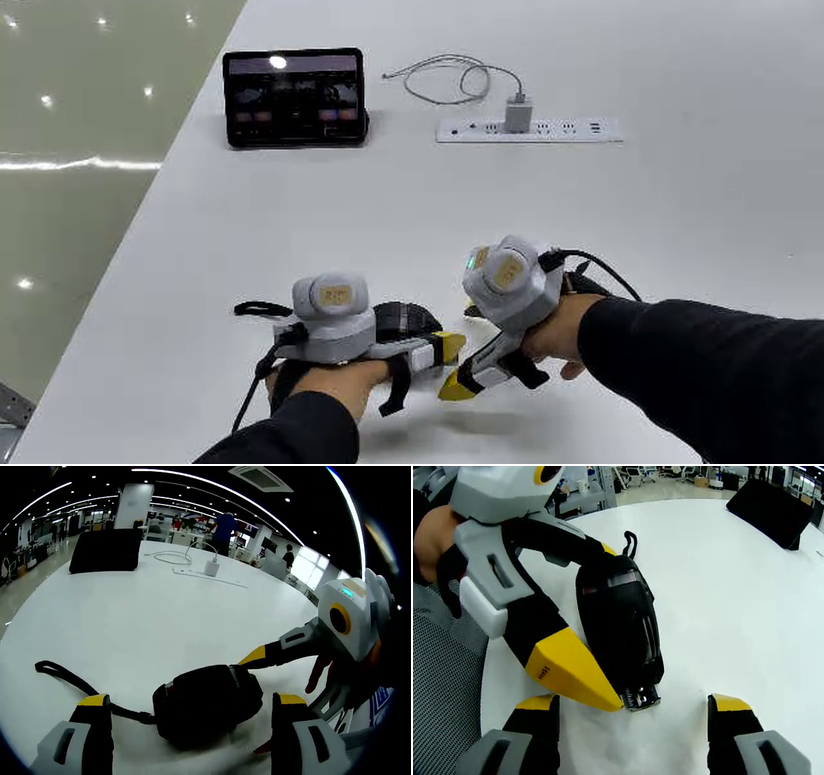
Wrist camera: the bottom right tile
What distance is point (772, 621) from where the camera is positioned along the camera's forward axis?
14.5 centimetres

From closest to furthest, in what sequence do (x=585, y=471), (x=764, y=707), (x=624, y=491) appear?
1. (x=764, y=707)
2. (x=585, y=471)
3. (x=624, y=491)

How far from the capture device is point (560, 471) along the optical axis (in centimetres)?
9.3

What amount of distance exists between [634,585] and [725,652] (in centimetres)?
11.4

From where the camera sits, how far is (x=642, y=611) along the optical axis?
0.09m

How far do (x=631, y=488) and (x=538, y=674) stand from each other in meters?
4.60

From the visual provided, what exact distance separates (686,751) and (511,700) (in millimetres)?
171

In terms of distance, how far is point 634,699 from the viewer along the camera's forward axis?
0.12 metres

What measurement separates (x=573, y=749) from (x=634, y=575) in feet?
0.46

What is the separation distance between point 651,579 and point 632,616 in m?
0.14

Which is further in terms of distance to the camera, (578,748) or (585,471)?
(585,471)

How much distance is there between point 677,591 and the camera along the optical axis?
194mm

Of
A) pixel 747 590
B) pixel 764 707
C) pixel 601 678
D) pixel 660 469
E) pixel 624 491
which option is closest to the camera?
pixel 601 678

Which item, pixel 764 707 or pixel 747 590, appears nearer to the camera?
pixel 764 707

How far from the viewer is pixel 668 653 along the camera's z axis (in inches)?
6.00

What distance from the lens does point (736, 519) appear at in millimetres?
308

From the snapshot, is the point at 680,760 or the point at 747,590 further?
the point at 747,590

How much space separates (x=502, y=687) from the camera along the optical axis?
6.15 inches

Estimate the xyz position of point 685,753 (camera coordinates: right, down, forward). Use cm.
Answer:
(4.9, 10.3, 9.8)

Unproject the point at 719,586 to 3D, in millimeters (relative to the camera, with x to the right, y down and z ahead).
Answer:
(125, -42, 189)

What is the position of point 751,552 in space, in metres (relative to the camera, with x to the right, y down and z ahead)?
(0.228, -0.117, 0.222)

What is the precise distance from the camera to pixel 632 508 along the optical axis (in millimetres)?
391

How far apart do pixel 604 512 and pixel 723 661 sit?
441mm
